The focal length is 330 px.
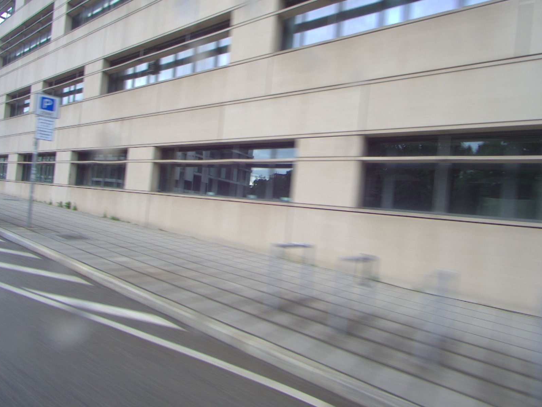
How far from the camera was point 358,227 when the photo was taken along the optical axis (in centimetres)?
796

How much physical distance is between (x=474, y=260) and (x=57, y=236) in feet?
32.0

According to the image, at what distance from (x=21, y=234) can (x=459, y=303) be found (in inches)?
399

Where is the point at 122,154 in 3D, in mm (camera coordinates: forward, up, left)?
(15247, 2127, 6788)

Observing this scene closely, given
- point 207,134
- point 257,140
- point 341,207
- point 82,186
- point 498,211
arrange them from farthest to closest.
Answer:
1. point 82,186
2. point 207,134
3. point 257,140
4. point 341,207
5. point 498,211

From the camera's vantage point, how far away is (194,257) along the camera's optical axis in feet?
26.2

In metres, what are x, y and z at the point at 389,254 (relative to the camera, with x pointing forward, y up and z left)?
(7.52, -1.10, -2.66)

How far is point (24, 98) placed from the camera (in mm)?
21973

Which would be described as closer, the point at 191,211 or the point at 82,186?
the point at 191,211

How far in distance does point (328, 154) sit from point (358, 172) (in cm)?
93

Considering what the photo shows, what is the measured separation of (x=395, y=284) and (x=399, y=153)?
2985 millimetres

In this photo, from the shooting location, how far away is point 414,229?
7.24 meters

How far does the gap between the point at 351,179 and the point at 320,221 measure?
129cm

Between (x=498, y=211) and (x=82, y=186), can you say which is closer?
(x=498, y=211)

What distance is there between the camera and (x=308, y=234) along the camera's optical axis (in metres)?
8.76

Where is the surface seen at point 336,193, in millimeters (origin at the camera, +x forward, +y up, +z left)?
(8363, 241, -1638)

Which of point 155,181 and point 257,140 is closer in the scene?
point 257,140

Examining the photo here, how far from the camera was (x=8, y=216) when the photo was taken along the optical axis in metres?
11.6

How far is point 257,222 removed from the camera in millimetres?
9786

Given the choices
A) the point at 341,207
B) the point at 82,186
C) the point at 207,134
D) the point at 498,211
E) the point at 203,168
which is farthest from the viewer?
the point at 82,186

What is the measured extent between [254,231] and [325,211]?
238 centimetres

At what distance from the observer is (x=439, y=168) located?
7680 mm

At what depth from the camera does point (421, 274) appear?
7.09 m
